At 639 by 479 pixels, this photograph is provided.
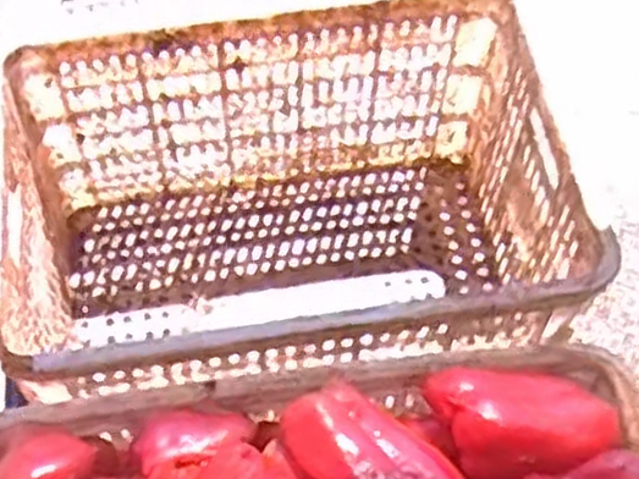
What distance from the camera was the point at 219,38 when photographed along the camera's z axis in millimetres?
937

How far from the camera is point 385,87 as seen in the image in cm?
104.8

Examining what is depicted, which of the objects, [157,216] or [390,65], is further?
[157,216]

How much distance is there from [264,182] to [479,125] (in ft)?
0.862

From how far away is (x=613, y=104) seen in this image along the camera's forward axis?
75.85 inches

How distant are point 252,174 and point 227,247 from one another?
0.313 feet

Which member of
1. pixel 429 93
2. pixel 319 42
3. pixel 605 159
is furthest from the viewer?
pixel 605 159

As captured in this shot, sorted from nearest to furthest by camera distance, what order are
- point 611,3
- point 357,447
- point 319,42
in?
point 357,447 < point 319,42 < point 611,3

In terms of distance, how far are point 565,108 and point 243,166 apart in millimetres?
958

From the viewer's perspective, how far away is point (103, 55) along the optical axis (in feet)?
3.059

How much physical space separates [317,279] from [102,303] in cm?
25.0

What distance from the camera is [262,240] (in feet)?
3.663

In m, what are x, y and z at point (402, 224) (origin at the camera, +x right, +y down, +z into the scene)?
(0.099, -0.018, 1.135)

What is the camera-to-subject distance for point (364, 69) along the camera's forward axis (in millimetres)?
1017

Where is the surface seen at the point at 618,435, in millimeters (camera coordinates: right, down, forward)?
(217, 143, 688)

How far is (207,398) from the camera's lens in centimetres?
70.6

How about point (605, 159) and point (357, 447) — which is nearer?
point (357, 447)

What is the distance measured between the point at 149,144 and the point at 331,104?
0.695ft

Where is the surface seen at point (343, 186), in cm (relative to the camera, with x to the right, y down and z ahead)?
(3.0, -6.5, 116.0)

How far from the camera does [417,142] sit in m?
1.141

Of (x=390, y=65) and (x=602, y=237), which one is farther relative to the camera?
(x=390, y=65)

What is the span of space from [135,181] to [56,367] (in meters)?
0.424

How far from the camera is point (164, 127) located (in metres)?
1.057
